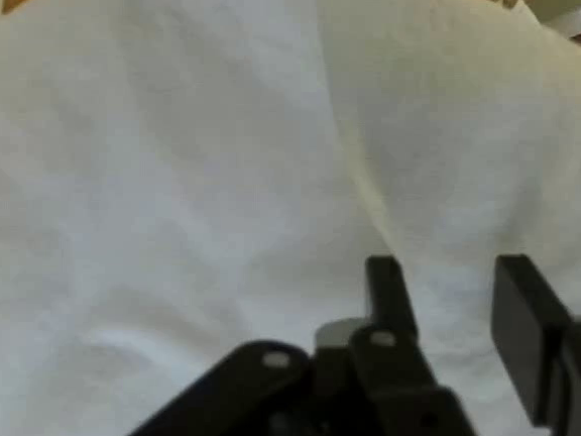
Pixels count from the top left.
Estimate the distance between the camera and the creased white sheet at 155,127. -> Around 0.169 m.
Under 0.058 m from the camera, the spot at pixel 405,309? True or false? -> false
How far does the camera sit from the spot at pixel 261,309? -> It's roughly 0.186 m from the lens.
